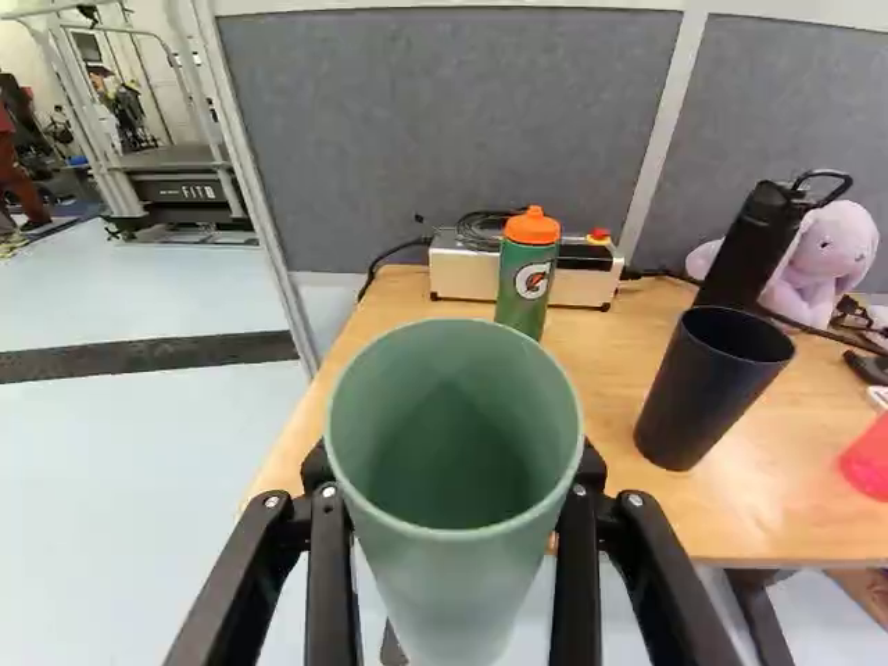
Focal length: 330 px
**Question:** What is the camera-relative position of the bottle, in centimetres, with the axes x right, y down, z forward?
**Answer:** [9.2, -13.6, 40.2]

